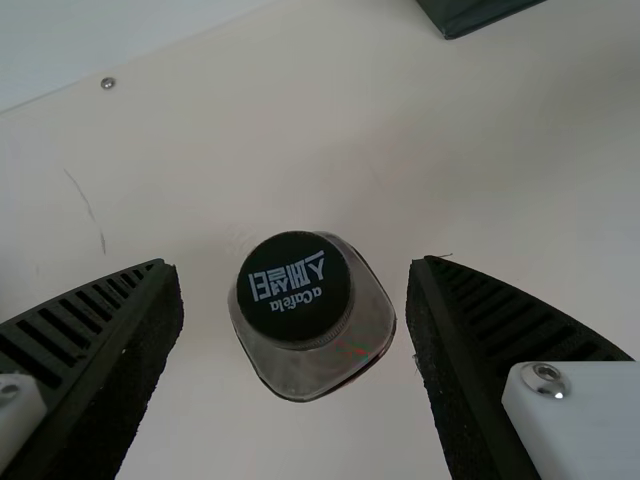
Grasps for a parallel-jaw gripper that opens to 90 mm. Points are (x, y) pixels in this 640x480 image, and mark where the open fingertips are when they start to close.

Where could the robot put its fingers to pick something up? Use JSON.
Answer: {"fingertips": [[264, 406], [350, 242]]}

